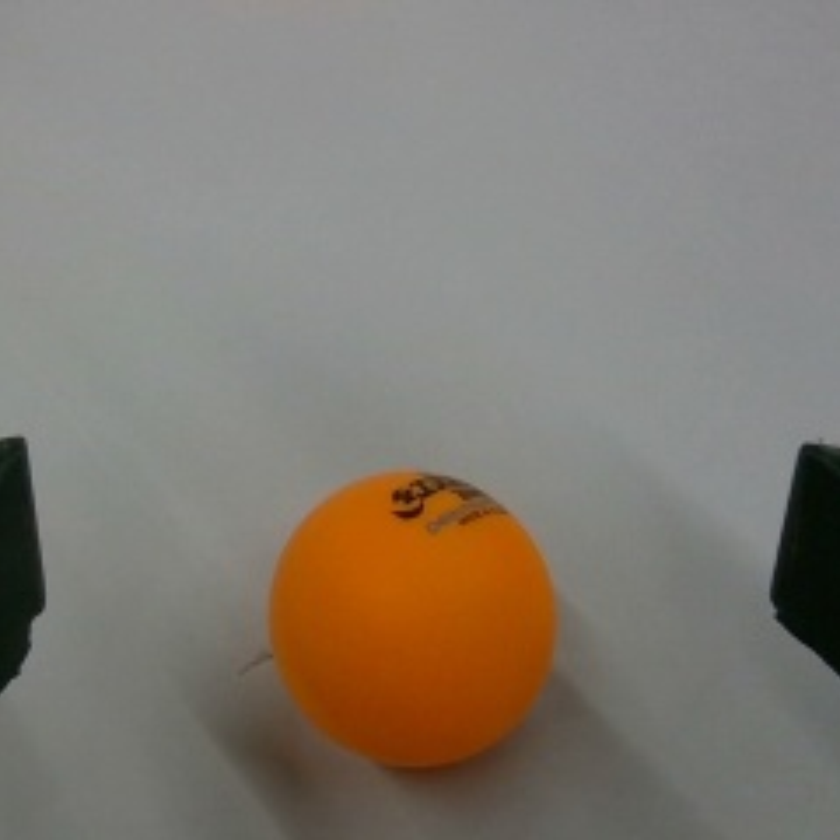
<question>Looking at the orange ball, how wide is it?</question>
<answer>approx. 0.036 m</answer>
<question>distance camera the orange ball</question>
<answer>approx. 0.088 m</answer>
